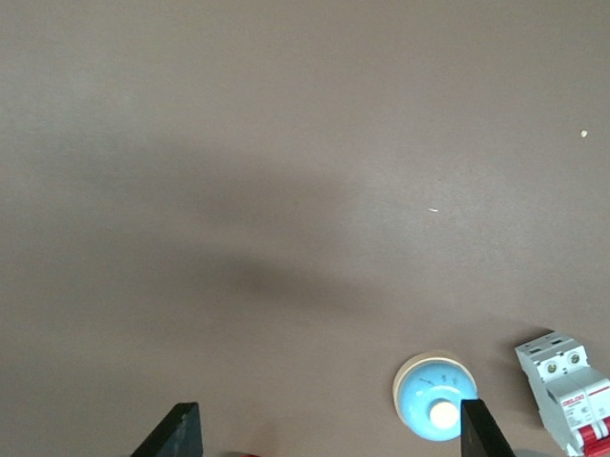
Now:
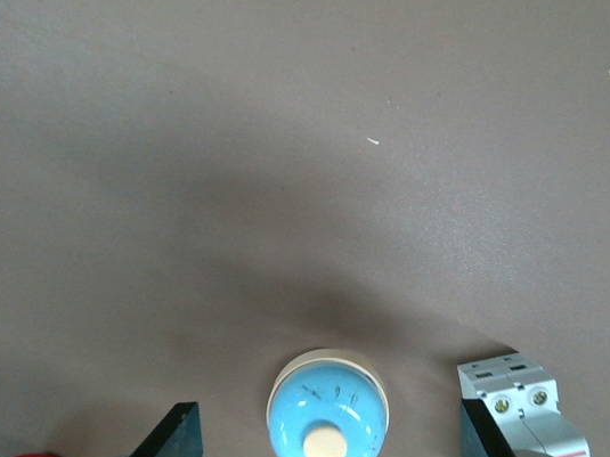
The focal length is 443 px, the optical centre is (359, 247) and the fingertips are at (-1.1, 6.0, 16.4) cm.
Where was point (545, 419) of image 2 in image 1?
[581, 372]
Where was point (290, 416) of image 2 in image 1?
[416, 399]
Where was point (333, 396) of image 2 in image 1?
[442, 382]
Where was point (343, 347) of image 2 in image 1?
[436, 349]
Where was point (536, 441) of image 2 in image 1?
[577, 386]
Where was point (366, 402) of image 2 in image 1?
[463, 382]
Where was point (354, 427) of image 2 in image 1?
[459, 399]
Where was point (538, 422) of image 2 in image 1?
[577, 374]
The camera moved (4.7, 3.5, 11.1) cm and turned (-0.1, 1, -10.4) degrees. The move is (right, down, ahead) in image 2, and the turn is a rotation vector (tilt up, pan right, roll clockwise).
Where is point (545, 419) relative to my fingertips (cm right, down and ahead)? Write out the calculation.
Same point in image 1: (581, 372)
Lens distortion: small
Corrected for the turn = (581, 372) rotated by (0.1, -1, 10.4) degrees = (546, 407)
Disparity in y = 407 - 419 = -12 px
Pixels from centre = 407 - 247 = 160 px
Depth = (focal length × move down - pixels from centre × move ahead) / disparity = (443 × 3.5 - 160 × 11.1) / (-12) = (1550.5 - 1776) / (-12) = -225.5 / (-12) = 18.8 cm
Right of the camera = (x - centre x) × depth / focal length = (545 - 359) × 18.8 / 443 = 7.9 cm
Down from the camera = (y - centre y) × depth / focal length = (419 - 247) × 18.8 / 443 = 7.3 cm
Offset = (right, down, depth) - fingertips = (7.9, 7.3, 18.8) - (-1.1, 6.0, 16.4) = (9.0, 1.3, 2.4) cm
Between the fingers? no
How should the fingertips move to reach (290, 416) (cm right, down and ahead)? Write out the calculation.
Same point in image 1: (416, 399)
Lens distortion: small
Corrected for the turn = (416, 399) rotated by (0.1, -1, 10.4) degrees = (380, 405)
Disparity in x = 380 - 290 = 90 px
Pixels from centre = 380 - 359 = 21 px
Depth = (focal length × move right - pixels from centre × move ahead) / disparity = (443 × 4.7 - 21 × 11.1) / 90 = (2082.1 - 233.1) / 90 = 1849 / 90 = 20.5 cm
Right of the camera = (x - centre x) × depth / focal length = (290 - 359) × 20.5 / 443 = -3.2 cm
Down from the camera = (y - centre y) × depth / focal length = (416 - 247) × 20.5 / 443 = 7.8 cm
Offset = (right, down, depth) - fingertips = (-3.2, 7.8, 20.5) - (-1.1, 6.0, 16.4) = (-2.1, 1.8, 4.1) cm
Between the fingers? no
